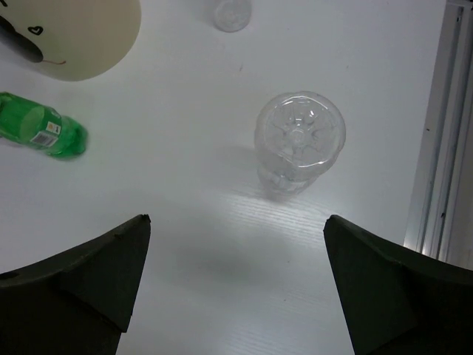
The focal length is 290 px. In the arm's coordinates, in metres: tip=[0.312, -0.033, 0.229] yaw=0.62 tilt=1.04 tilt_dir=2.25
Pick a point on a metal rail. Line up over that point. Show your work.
Metal rail: pixel (436, 149)
Spot straight below the gripper: (254, 230)
Gap right in the image: about 0.253 m
Gap up in the image: about 0.110 m
Image right, in the arm's axes = (cos(yaw), sin(yaw)) = (cos(0.62), sin(0.62)) = (0.814, 0.581)
Image up, in the arm's axes = (-sin(yaw), cos(yaw)) = (-0.581, 0.814)
Move = gap right * image right + gap up * image up = 0.253 * (0.814, 0.581) + 0.110 * (-0.581, 0.814) = (0.142, 0.237) m
Goal = tip + move = (0.312, -0.033) + (0.142, 0.237) = (0.454, 0.204) m
Distance to move = sqrt(0.142^2 + 0.237^2) = 0.276 m
Lined up before the move (within 0.02 m)? 0.276 >= 0.02, so no
